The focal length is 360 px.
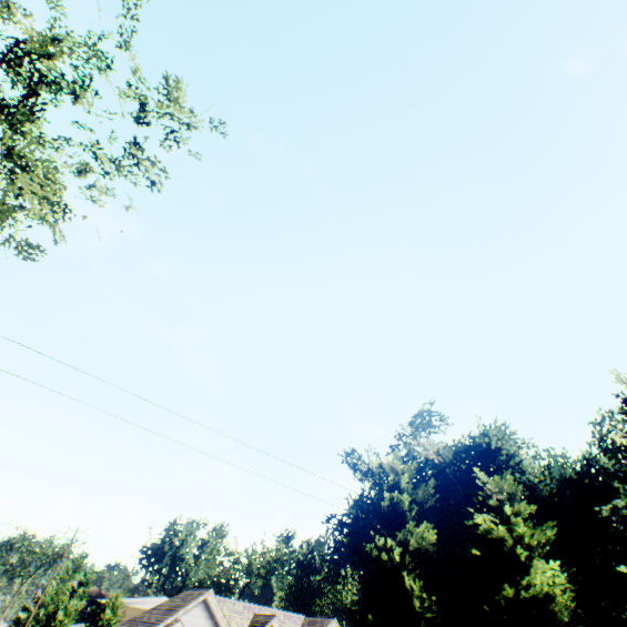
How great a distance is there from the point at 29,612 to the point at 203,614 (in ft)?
192

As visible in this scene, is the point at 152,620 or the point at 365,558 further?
the point at 152,620

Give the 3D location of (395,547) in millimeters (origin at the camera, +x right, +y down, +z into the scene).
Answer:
(2801, 7888, 11514)

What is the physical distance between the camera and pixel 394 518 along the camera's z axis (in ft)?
39.3

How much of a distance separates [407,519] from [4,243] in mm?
15722

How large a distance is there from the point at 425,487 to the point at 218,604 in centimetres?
3102

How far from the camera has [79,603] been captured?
50799 mm

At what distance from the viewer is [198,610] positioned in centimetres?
3110

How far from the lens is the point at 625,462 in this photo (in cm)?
1241

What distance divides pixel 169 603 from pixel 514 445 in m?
36.7

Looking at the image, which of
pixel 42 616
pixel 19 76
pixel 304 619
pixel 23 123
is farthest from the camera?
pixel 42 616

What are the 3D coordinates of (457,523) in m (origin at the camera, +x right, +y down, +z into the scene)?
(5.82, 8.42, 13.65)

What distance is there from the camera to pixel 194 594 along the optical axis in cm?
3279

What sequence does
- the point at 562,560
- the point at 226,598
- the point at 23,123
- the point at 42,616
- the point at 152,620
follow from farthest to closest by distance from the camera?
1. the point at 42,616
2. the point at 226,598
3. the point at 152,620
4. the point at 562,560
5. the point at 23,123

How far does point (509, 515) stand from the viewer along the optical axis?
31.3ft

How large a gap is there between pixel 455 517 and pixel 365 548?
16.0ft

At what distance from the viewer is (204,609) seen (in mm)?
31433

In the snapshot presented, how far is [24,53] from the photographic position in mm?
11549

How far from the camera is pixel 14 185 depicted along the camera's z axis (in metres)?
10.5

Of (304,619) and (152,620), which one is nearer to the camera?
(152,620)

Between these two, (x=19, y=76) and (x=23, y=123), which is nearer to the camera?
(x=23, y=123)

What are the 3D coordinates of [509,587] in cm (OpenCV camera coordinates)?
(502, 698, 855)

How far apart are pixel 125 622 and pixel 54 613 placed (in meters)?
21.0
